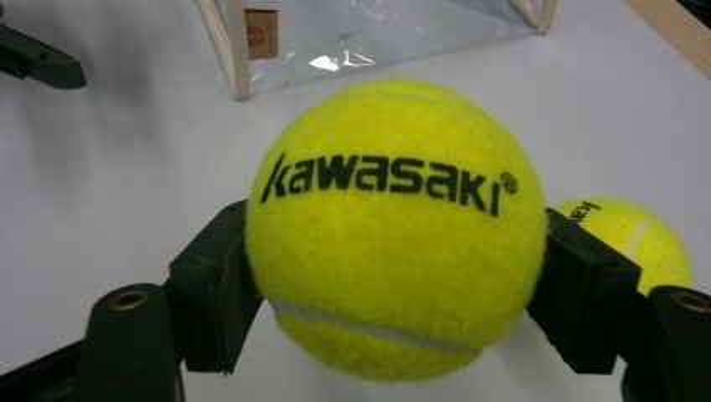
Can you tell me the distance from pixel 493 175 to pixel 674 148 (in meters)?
0.28

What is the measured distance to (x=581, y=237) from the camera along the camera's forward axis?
0.08 m

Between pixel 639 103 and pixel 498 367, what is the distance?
0.23m

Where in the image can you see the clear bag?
[260, 30]

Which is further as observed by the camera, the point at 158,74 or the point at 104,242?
the point at 158,74

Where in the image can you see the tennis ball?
[393,230]

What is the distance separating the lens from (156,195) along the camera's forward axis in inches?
7.87

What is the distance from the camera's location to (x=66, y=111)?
21.8cm

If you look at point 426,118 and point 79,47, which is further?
point 79,47

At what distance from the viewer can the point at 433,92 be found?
2.76 inches

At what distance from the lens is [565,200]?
223mm

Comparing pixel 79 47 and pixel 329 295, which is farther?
pixel 79 47

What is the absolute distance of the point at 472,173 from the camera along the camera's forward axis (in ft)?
0.20

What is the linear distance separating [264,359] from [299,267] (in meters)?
0.13

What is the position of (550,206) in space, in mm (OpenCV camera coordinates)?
(119, 4, 221)

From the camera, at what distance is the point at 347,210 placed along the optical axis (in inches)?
2.33

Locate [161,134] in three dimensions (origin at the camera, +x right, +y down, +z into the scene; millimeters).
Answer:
(-116, -39, 217)

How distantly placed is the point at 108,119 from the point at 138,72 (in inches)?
1.58

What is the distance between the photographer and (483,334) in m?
0.06
